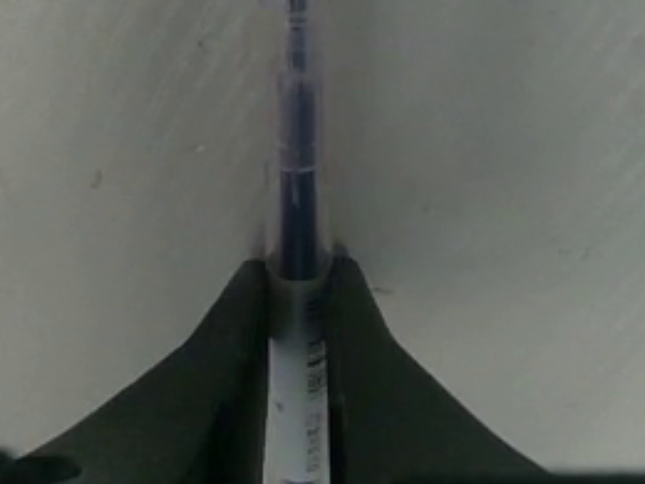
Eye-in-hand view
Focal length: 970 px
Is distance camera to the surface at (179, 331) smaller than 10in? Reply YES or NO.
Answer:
YES
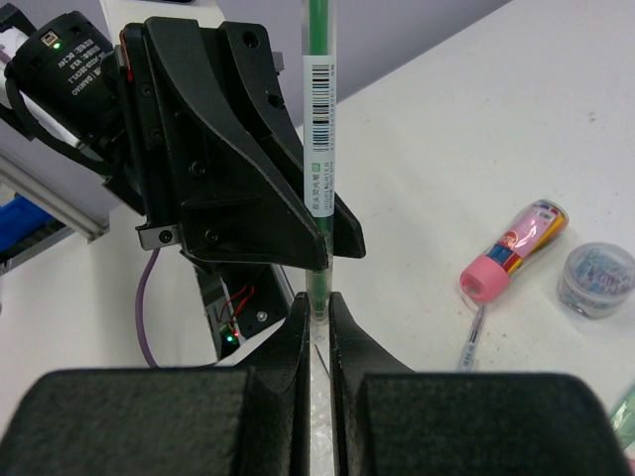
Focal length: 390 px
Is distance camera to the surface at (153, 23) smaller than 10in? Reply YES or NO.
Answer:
YES
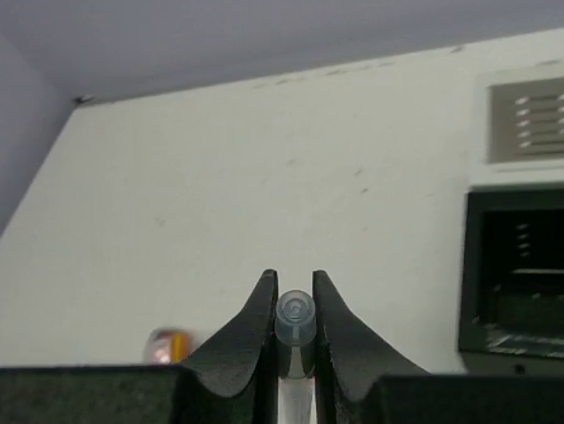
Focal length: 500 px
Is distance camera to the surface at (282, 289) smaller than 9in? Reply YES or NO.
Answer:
NO
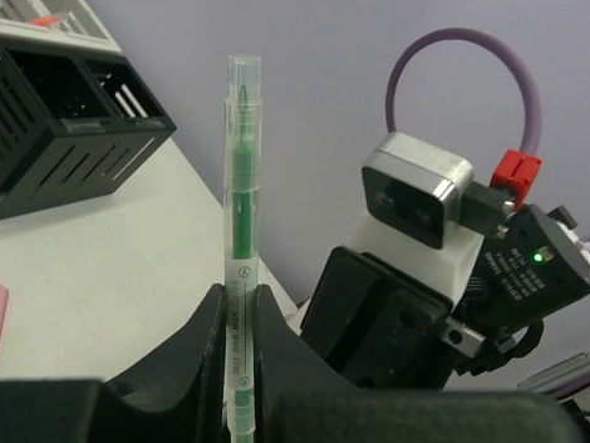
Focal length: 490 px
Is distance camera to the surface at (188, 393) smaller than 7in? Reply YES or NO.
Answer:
YES
